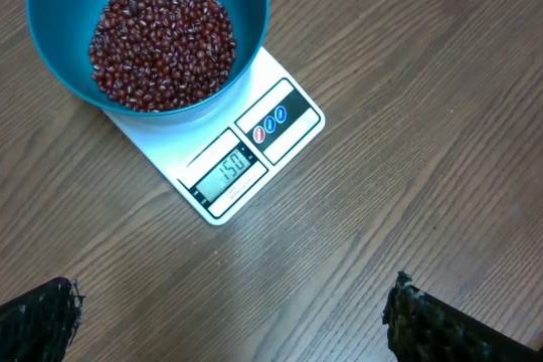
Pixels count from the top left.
Can you tell me how I should move the hand, sideways, vertically and forward or back, to get to the blue bowl at (63, 19)? In centimetres, please. Digits only. Count left and up and forward as positive.
Answer: 13.2, 7.5, 20.8
Sideways distance, fingertips to the white scale at (219, 151)? In centimetres, please. Digits only. Use signs: + is left.
Answer: 1.5
how much further forward from the jaw tips to the white scale at (219, 151)
In centimetres, please. Digits only.
Answer: 21.1
